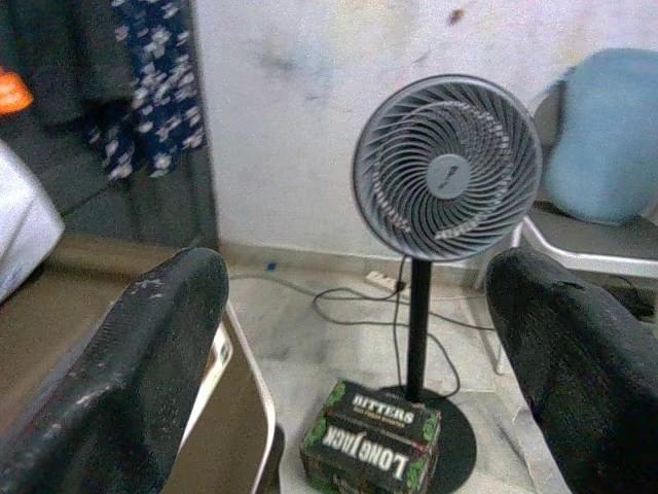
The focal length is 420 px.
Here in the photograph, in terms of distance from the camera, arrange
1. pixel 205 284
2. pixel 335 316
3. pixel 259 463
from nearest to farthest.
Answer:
1. pixel 205 284
2. pixel 259 463
3. pixel 335 316

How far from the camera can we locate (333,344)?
1194 mm

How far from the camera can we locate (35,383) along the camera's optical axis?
0.778ft

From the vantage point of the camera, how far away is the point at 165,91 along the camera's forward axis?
979mm

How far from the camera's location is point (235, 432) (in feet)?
1.05

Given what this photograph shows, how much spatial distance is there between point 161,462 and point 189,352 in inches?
0.73

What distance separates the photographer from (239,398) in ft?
1.08

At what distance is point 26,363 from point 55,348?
0.052 ft

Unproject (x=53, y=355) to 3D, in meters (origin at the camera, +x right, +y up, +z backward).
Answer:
(-0.170, -0.067, -0.256)

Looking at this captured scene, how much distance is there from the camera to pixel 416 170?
1.927ft

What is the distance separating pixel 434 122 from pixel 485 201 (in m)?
0.13

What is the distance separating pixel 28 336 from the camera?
27.0 centimetres

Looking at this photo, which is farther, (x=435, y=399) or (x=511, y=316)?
(x=435, y=399)

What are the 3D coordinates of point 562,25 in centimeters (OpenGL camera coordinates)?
(60.9, 58.3, -111.0)

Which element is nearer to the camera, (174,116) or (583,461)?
(583,461)

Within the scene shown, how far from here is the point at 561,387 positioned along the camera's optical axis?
0.235 ft

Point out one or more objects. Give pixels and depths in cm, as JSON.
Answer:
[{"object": "fan", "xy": [446, 179], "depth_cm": 57.8}]

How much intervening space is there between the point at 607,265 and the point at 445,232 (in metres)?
0.58
